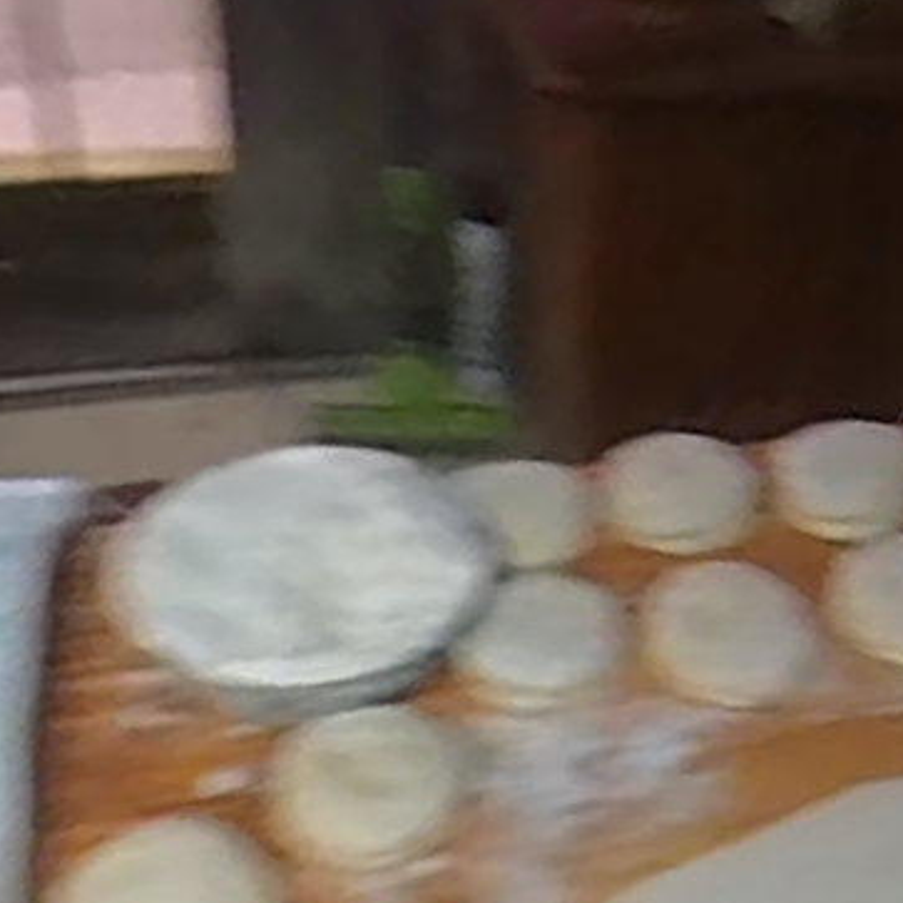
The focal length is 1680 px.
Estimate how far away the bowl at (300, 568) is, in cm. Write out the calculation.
Opposite edges: (101, 572), (499, 572)
Physical size ≈ 23.0 cm
Size in the image = 499 - 101 = 398 px
Depth = focal length · physical size / size in the image = 1680 · 23.0 / 398 = 97.1 cm
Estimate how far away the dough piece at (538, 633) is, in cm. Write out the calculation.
Opposite edges: (454, 649), (623, 649)
Physical size ≈ 10.1 cm
Size in the image = 623 - 454 = 169 px
Depth = focal length · physical size / size in the image = 1680 · 10.1 / 169 = 100.4 cm
